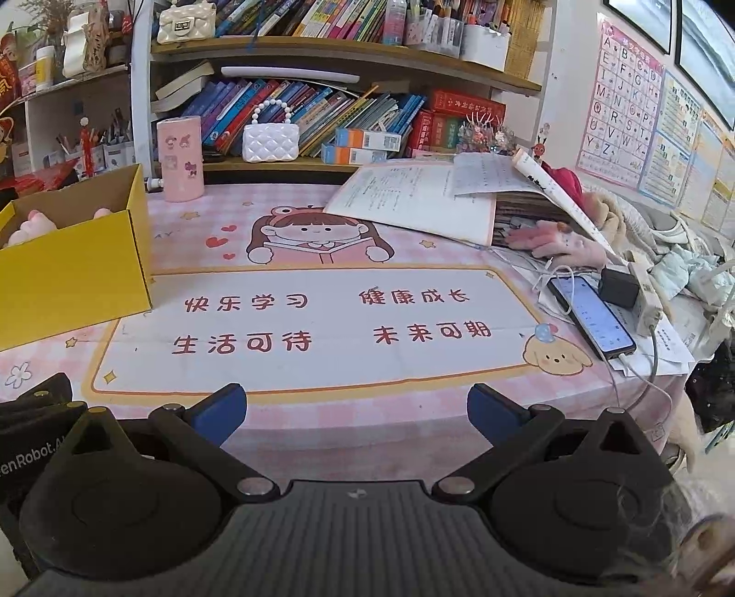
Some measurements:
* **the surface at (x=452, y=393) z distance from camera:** 28.5 cm
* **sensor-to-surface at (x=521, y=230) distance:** 54.6 cm
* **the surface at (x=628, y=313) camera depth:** 40.8 cm
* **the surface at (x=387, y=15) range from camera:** 53.8 cm
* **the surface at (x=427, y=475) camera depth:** 27.5 cm
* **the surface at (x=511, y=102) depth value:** 84.6 cm
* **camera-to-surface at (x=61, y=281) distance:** 24.3 cm
